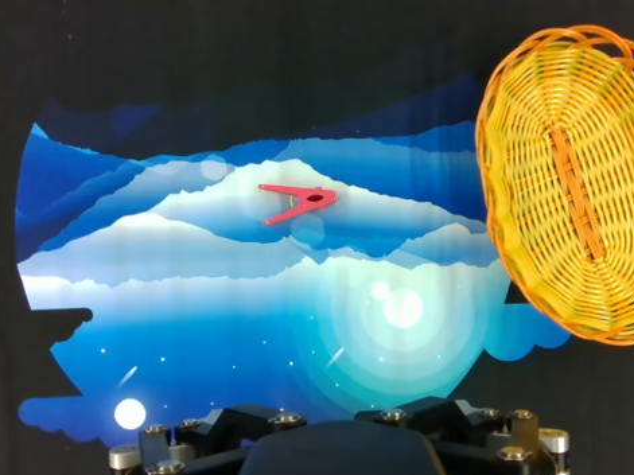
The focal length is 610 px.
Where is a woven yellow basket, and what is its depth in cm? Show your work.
Location: (592, 189)
Opposite edges: (565, 28), (622, 345)
Apparent span = √((622 − 565)² + (345 − 28)²) = 322 px
True span ≈ 21.4 cm
Depth = focal length × true span ÷ apparent span = 610 × 21.4 ÷ 322 = 40.5 cm
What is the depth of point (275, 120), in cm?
44.5
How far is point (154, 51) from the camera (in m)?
0.442
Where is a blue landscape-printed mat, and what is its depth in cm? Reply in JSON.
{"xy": [218, 310], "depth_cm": 44.7}
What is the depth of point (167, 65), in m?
0.443
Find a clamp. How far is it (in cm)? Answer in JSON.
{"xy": [299, 203], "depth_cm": 44.1}
